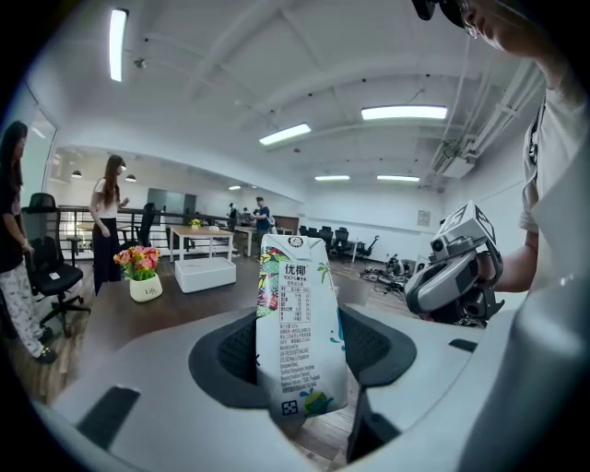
Could you estimate how far the carton at x=297, y=304 is from the camera (feet)?
=> 0.3 ft
In this picture, how far from the camera is point x=382, y=263 (feet)?
=> 16.2 ft
Estimate the camera's range to point x=319, y=115. Answer in feet.
=> 8.4 ft
